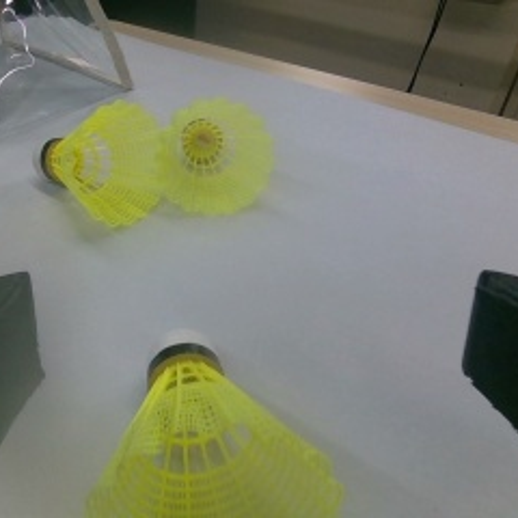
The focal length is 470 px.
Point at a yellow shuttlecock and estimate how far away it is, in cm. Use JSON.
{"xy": [216, 143], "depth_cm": 25.5}
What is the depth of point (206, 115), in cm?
25.0
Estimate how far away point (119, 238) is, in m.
0.25
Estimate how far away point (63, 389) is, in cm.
17.7
